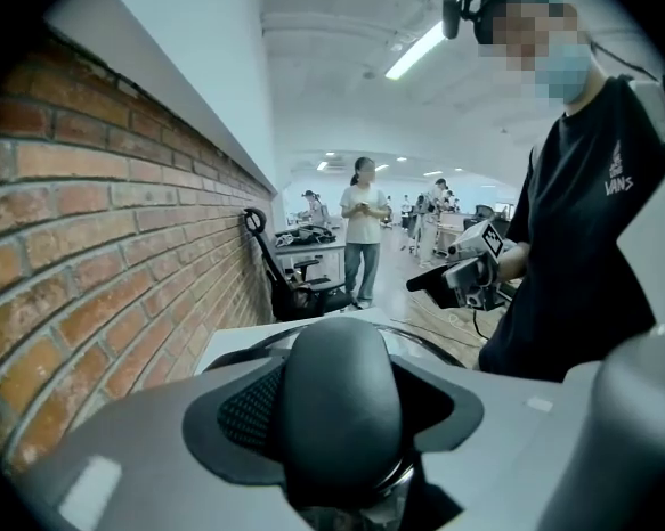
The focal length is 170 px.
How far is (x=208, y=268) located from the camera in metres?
0.546

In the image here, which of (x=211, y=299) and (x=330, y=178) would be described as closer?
(x=211, y=299)

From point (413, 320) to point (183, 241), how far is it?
197.1 cm

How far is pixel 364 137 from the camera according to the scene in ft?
8.423

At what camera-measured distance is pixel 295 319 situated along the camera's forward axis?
3.766 feet

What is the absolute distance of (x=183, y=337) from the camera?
13.49 inches

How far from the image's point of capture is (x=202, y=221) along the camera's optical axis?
0.535 metres

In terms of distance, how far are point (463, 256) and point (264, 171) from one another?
1441 millimetres

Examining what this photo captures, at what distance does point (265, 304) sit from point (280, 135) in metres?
2.663

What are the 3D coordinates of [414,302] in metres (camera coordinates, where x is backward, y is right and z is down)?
(-2.035, 1.047, 0.468)

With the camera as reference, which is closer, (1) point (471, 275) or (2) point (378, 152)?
(1) point (471, 275)

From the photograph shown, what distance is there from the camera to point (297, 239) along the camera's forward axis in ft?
5.859

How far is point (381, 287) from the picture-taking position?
2496 millimetres

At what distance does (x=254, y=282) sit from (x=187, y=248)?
75.2 cm

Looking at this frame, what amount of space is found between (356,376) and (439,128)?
4150 millimetres

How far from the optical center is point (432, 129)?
2508 mm

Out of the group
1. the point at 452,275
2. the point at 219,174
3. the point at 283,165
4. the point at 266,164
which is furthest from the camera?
the point at 283,165

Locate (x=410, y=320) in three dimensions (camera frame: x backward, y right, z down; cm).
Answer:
(-171.8, 84.4, 59.8)

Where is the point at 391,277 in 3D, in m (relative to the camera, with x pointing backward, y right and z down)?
(-2.821, 1.006, 0.199)

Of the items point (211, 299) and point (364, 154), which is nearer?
point (211, 299)

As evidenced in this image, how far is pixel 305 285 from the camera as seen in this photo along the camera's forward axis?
1182 mm

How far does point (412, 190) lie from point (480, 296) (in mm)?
5225

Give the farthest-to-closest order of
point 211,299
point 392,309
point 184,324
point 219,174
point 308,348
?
point 392,309 → point 219,174 → point 211,299 → point 184,324 → point 308,348
